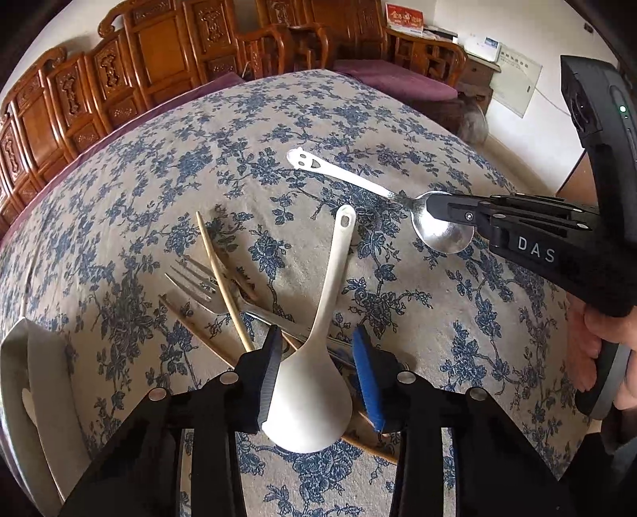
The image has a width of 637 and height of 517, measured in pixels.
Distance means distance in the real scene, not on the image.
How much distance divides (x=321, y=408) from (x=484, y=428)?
0.080 meters

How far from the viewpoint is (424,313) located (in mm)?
157

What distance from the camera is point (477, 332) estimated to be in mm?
148

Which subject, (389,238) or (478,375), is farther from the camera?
(389,238)

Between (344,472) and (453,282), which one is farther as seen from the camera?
(453,282)

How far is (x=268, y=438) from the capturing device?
119mm

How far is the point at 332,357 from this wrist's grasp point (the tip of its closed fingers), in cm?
2.3

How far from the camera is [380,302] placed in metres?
0.162

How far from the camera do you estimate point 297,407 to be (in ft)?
0.351

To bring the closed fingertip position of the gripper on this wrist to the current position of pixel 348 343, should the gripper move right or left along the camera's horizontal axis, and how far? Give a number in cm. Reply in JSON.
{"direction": "right", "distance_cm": 2.0}

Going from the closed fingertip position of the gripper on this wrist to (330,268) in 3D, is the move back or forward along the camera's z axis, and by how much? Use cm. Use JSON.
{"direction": "forward", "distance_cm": 4.2}

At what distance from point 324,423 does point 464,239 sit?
0.481ft

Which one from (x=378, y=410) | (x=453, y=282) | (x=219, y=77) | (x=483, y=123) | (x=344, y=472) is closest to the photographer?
(x=378, y=410)

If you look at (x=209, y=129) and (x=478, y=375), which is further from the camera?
(x=209, y=129)

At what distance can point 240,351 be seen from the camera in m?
0.145

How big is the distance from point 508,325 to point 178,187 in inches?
13.43

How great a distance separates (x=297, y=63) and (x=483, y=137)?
127.8 centimetres

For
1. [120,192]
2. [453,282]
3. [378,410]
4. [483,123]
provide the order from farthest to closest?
[483,123], [120,192], [453,282], [378,410]

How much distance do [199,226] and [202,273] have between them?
0.042 m

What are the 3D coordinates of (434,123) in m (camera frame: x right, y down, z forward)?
(0.185, -0.235, 0.305)

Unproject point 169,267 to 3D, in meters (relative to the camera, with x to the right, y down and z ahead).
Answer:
(-0.123, -0.002, 0.176)

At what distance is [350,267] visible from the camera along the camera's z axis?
176 millimetres

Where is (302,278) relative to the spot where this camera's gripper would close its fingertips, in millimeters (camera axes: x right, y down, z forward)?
(-11, -29, 41)

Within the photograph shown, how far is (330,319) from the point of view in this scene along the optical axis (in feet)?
0.505

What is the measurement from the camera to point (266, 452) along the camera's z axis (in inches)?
4.48

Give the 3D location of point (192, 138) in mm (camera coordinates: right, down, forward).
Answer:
(-180, -189, 281)

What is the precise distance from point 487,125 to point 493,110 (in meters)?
0.123
